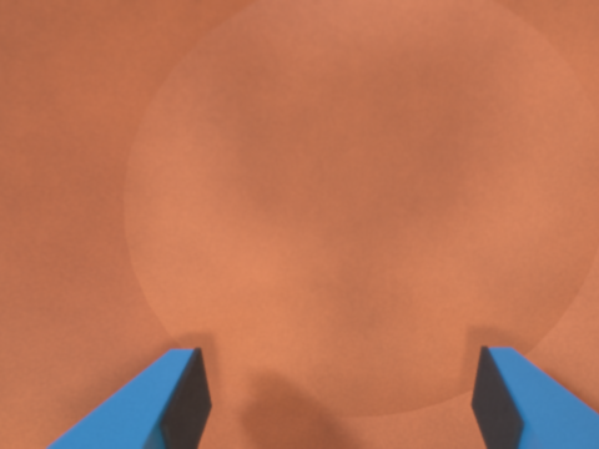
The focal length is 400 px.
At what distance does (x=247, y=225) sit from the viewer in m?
0.087

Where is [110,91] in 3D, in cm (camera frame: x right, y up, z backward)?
(-3.3, 2.3, -7.4)

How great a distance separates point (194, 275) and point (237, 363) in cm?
2.7

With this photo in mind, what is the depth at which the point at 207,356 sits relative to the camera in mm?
102

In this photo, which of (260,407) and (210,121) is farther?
(260,407)

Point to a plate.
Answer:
[337, 213]

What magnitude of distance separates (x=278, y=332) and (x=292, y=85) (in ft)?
0.186

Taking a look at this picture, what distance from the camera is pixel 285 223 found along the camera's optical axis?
8.6 cm

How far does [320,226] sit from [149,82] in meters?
0.042

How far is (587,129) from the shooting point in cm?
7.4

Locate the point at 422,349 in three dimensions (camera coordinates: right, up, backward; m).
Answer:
(0.031, -0.031, -0.099)

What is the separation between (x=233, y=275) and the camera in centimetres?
9.2

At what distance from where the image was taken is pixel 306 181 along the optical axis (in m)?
0.082

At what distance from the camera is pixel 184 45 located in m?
0.072

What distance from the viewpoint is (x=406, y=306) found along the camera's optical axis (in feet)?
0.306

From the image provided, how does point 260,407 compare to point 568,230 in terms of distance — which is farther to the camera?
point 260,407

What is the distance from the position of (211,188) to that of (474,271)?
0.198ft
